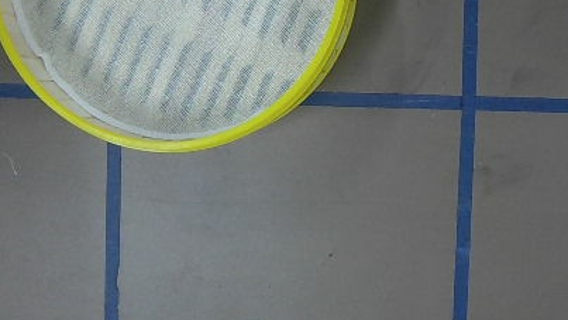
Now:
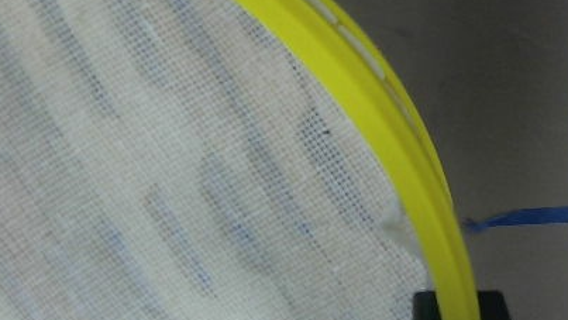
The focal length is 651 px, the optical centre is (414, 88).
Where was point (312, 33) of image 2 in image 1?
moved
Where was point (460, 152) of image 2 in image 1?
out of view
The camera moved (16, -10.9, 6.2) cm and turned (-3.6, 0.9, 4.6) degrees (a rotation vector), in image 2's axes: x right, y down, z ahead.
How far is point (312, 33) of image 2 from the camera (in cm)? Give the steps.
In image 1: it moved, so can't triangulate
Depth ≈ 11.8 cm
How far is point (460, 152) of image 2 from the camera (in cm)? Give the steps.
In image 1: out of view, so can't triangulate
Depth ≈ 38.9 cm
